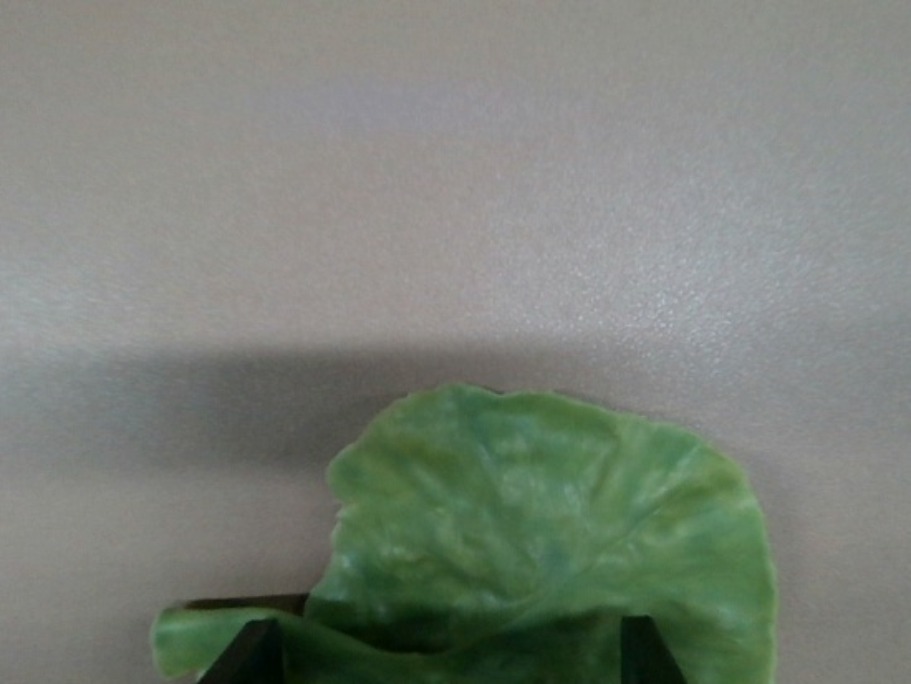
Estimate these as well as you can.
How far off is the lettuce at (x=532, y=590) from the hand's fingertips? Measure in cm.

It's 3.5 centimeters.

